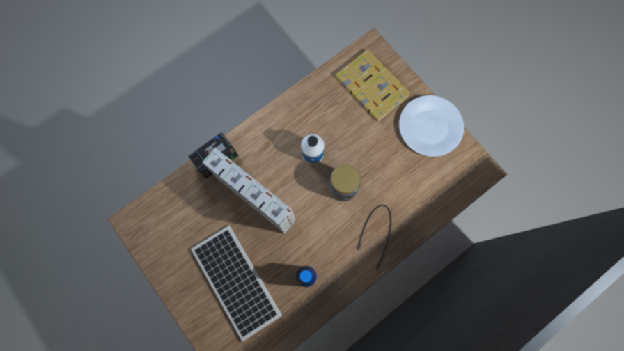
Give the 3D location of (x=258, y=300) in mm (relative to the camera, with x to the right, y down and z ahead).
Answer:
(-153, 354, 1252)

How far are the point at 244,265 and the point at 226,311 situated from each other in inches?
5.31

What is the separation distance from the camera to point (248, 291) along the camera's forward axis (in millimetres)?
1261

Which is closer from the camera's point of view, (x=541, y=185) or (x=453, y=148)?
(x=453, y=148)

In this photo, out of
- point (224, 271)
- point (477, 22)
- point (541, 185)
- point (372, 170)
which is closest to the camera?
point (224, 271)

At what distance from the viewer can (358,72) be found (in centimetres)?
140.8

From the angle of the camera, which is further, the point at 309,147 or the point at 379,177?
the point at 379,177

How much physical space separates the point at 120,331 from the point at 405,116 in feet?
4.994

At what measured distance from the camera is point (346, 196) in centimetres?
124.2

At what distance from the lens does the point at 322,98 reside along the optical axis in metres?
1.410

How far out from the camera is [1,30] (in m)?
2.274

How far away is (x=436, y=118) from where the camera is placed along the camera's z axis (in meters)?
1.388

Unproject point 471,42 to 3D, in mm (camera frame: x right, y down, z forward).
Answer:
(803, -670, 2234)

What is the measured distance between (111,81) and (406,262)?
65.99 inches

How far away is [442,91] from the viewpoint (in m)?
2.174

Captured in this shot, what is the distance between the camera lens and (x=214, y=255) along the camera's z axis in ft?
4.207

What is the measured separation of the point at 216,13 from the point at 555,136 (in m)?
1.788
